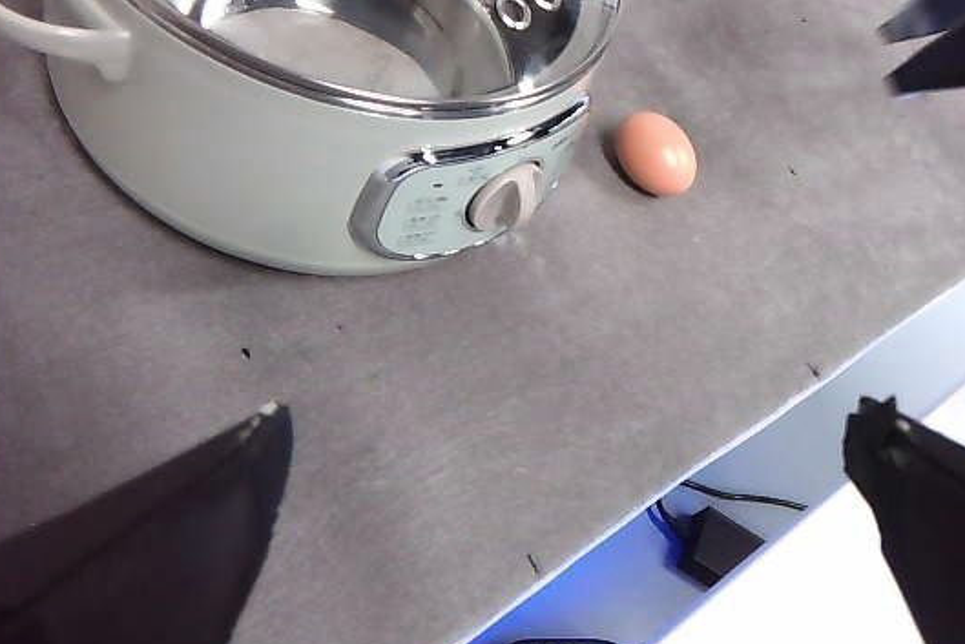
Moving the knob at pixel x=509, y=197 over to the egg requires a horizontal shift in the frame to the right.
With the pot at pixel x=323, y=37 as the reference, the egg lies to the right in the picture.
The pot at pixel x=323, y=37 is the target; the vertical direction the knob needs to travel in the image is up.
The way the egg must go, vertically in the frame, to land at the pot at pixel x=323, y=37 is up.
